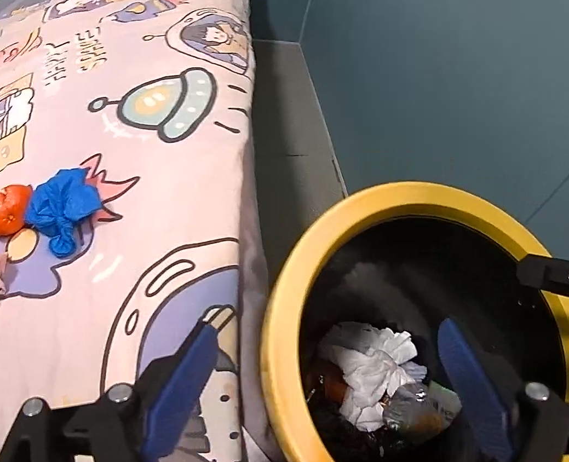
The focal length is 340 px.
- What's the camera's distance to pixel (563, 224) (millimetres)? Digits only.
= 292
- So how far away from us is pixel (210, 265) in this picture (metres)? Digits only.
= 0.272
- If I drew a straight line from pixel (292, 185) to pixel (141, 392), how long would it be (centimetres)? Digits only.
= 91.5
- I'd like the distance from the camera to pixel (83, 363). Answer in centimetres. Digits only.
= 20.4
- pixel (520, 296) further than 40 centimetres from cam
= no
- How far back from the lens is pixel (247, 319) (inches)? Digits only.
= 10.2
